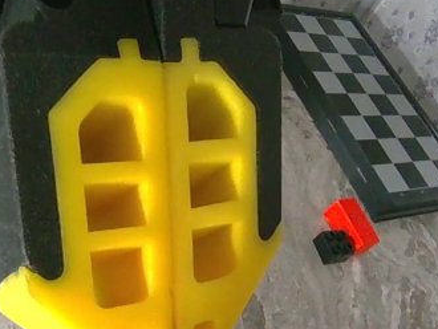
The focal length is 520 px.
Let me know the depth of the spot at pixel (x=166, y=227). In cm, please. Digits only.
8.8

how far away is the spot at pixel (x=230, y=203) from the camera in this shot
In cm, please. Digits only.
9.6

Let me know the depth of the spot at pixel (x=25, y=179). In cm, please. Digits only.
7.5

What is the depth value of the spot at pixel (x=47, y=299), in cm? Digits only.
7.7

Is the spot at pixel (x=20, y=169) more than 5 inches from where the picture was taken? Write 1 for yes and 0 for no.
0

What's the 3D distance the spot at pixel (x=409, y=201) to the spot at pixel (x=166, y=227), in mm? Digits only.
601

